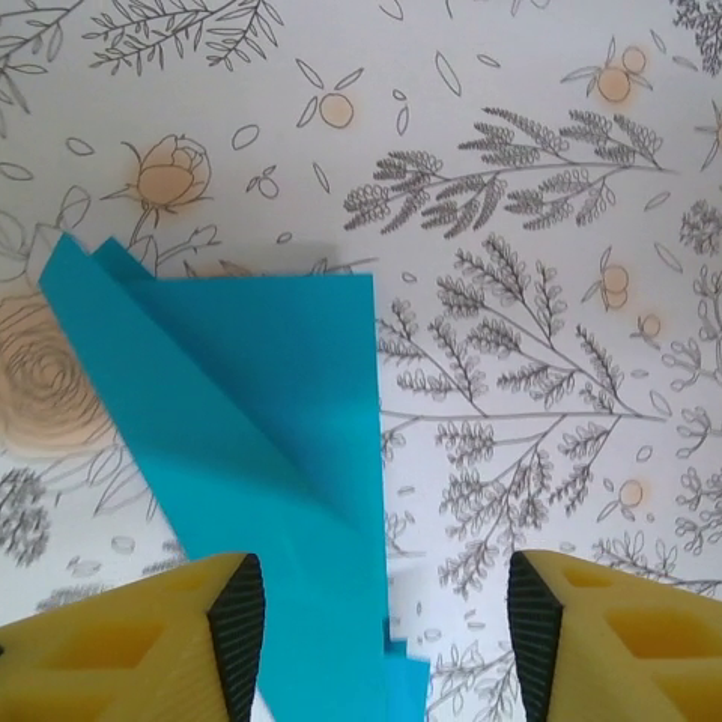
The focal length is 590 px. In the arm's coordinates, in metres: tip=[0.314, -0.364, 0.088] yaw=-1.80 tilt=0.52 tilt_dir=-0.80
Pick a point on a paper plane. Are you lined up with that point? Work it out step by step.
Paper plane: at (251, 453)
Going straight down, the gripper lands at: (319, 495)
Offset right in the image ≈ -0.016 m
Offset up in the image ≈ 0.012 m
Image right, in the arm's axes = (cos(yaw), sin(yaw)) = (cos(-1.80), sin(-1.80)) = (-0.227, -0.974)
Image up, in the arm's axes = (-sin(yaw), cos(yaw)) = (0.974, -0.227)
Move = offset right · image right + offset up · image up = -0.016 · (-0.227, -0.974) + 0.012 · (0.974, -0.227) = (0.015, 0.013) m
New position = tip + move = (0.314, -0.364) + (0.015, 0.013) = (0.329, -0.351) m
Distance to move = √(0.015² + 0.013²) = 0.01985 m
Lined up (within 0.02 m)? 0.01985 < 0.02, so yes
